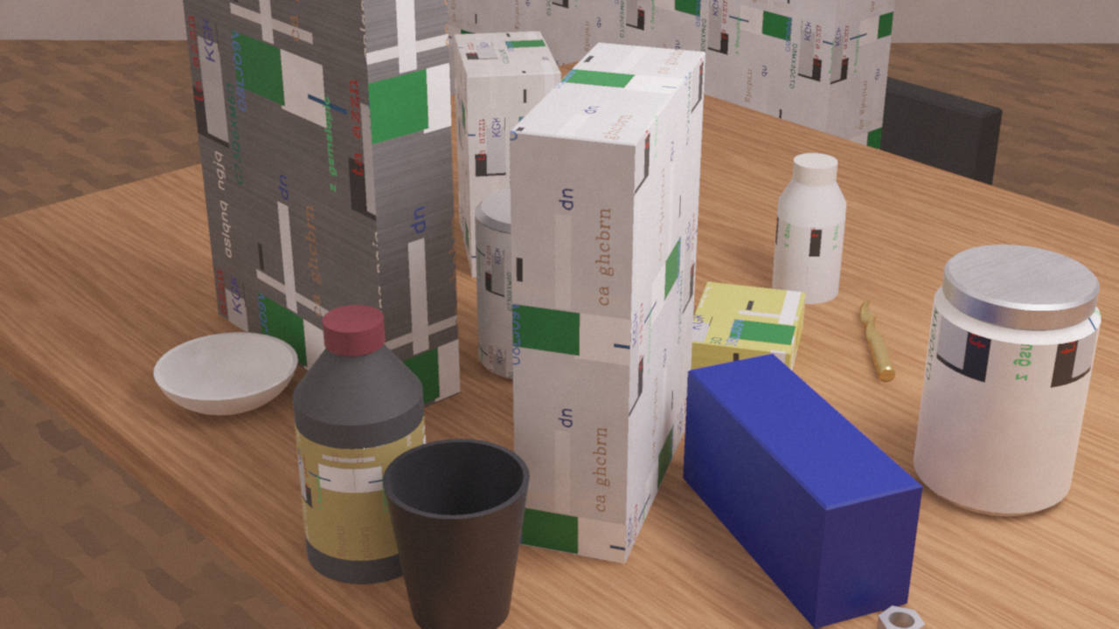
Given 420 millimeters, is the bowl at pixel (x=225, y=372) nearer the camera than that? Write 1 for yes and 0 for no.
0

Given 2000 millimeters, is the box at pixel (x=604, y=291) nearer the camera than that? Write 1 for yes and 0 for no.
1

Given 1000 millimeters, is the block at pixel (x=801, y=489) nearer the camera than that? Write 1 for yes and 0 for no.
1

Given 1000 millimeters, is the spot at (x=823, y=446) nearer the camera than that? Write 1 for yes and 0 for no.
1

Given 450 millimeters, is the spot at (x=428, y=432) nearer the camera than that? Write 1 for yes and 0 for no.
0

Given 1000 millimeters, is the spot at (x=539, y=339) nearer the camera than that? Write 1 for yes and 0 for no.
1

Looking at this photo, what's the depth of the spot at (x=426, y=622), in mm? Roughly is fine.
728 millimeters

Estimate the camera's range to the spot at (x=323, y=493). Use mm. Roughly is fine.
746 millimeters

